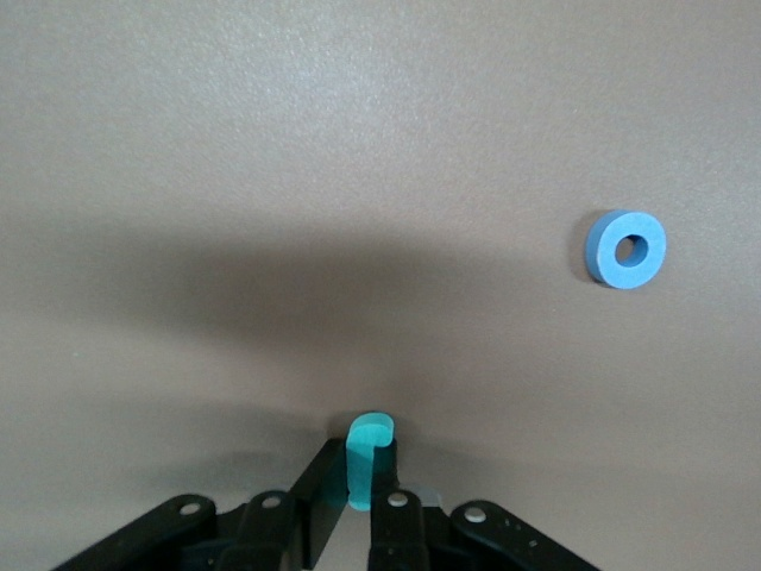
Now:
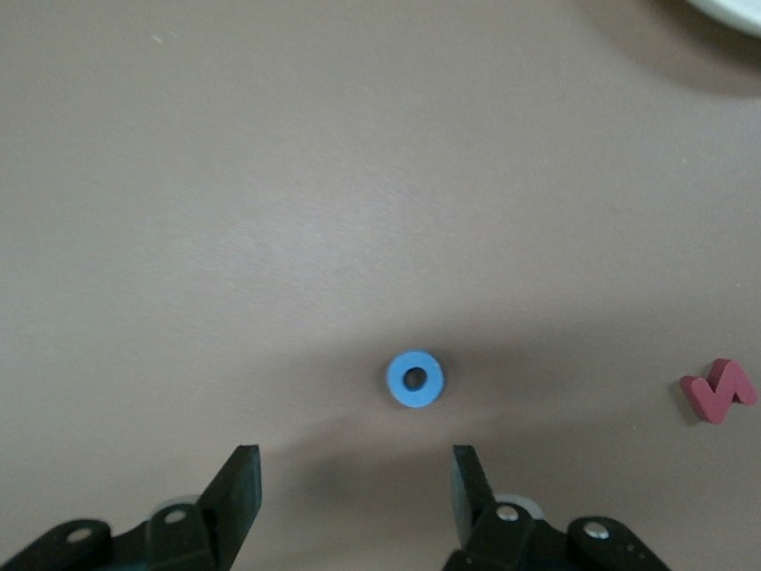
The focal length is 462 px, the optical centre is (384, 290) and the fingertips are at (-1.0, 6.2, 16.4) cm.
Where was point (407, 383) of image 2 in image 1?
[618, 256]
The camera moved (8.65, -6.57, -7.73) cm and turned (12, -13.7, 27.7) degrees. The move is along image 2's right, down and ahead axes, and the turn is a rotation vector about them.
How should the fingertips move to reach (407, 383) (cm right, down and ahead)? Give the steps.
In image 1: (618, 256)
Lens distortion: small
With the camera's turn undone = (618, 256) rotated by (-12, 13.7, -27.7) degrees = (740, 203)
Disparity in x = 740 - 407 = 333 px
Pixels from centre = 740 - 384 = 356 px
Depth = (focal length * move right - pixels from centre * move ahead) / disparity = (462 * 8.65 - 356 * (-7.73)) / 333 = (3996.3 - (-2751.88)) / 333 = 6748.18 / 333 = 20.3 cm
Right of the camera = (x - centre x) * depth / focal length = (407 - 384) * 20.3 / 462 = 1.0 cm
Down from the camera = (y - centre y) * depth / focal length = (383 - 290) * 20.3 / 462 = 4.1 cm
Offset = (right, down, depth) - fingertips = (1.0, 4.1, 20.3) - (-1.0, 6.2, 16.4) = (2.0, -2.1, 3.9) cm
Between the fingers? no
